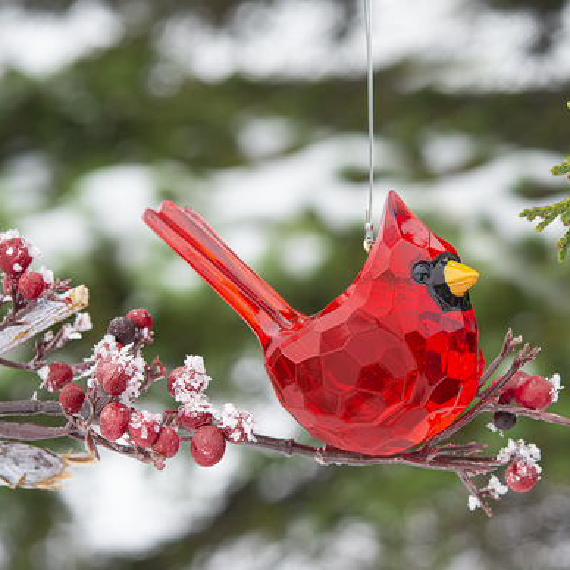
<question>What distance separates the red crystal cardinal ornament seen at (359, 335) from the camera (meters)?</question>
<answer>roughly 0.260 meters</answer>
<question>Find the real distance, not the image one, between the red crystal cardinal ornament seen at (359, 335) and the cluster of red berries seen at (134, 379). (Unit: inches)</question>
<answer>roughly 2.7 inches</answer>
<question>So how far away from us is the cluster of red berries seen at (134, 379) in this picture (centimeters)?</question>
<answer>roughly 24.0 centimeters</answer>
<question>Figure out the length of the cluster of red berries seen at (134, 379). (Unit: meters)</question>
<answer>roughly 0.063 meters</answer>
